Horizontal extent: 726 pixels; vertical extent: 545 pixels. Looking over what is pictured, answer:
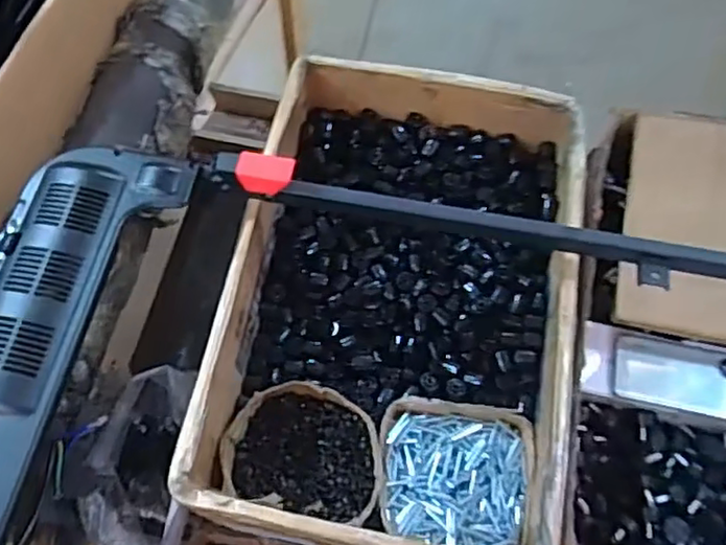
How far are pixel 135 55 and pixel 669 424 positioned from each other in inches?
29.23

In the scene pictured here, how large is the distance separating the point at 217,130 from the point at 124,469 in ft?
1.74

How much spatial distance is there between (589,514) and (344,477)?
263 mm

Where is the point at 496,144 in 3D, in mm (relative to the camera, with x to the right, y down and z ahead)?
(169, -162, 865)

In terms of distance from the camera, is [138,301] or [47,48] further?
[138,301]

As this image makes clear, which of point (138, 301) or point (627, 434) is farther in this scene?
point (138, 301)

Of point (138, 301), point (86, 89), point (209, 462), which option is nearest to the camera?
point (209, 462)

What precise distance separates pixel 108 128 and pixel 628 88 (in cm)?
165.3

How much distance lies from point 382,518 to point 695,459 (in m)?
0.35

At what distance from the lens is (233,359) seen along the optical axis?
733 mm

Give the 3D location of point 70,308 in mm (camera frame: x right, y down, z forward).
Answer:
(-264, 32, 605)

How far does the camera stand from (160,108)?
77.3 centimetres

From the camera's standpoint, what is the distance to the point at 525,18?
83.70 inches

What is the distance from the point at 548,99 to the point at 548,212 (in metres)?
0.13

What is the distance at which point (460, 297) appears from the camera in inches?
31.64

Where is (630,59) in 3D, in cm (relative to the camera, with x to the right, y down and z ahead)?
(77.4, -61.9, 198.5)

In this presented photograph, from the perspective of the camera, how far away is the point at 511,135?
86.2cm

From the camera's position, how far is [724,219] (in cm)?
80.8

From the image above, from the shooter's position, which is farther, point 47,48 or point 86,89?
point 86,89

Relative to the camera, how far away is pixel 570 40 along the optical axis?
81.74 inches

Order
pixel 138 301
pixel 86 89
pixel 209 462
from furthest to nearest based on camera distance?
pixel 138 301 > pixel 86 89 > pixel 209 462

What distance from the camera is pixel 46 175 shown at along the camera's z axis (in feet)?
2.19

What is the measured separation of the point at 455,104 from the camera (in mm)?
831
